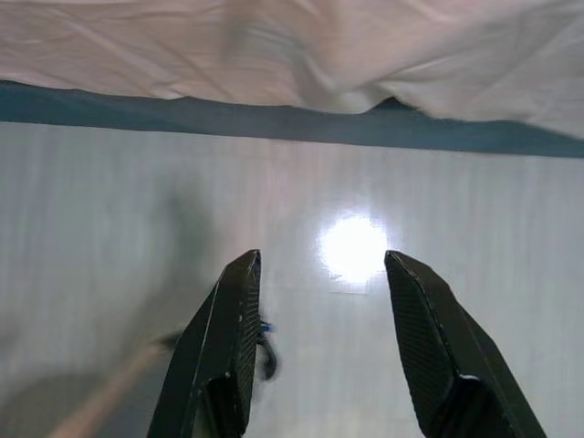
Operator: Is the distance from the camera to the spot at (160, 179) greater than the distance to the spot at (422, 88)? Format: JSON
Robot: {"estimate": true}
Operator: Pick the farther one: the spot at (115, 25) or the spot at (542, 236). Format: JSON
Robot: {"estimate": "spot at (542, 236)"}
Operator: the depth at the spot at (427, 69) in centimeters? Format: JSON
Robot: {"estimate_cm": 30.1}
